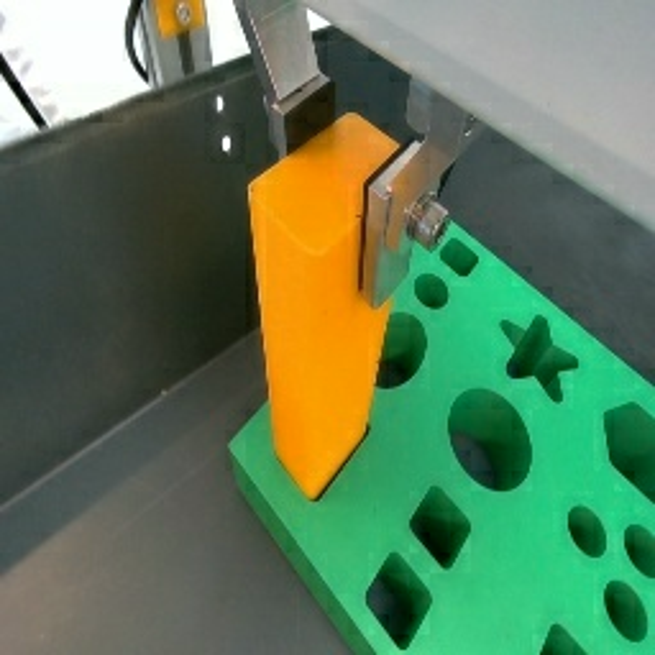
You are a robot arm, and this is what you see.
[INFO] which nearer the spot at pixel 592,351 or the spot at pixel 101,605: the spot at pixel 101,605
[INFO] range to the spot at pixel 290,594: 25.1 cm
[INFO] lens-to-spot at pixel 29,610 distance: 23.7 cm
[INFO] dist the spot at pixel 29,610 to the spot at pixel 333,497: 18.9 cm
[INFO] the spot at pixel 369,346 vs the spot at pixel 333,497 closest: the spot at pixel 369,346
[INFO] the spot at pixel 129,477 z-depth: 27.6 cm
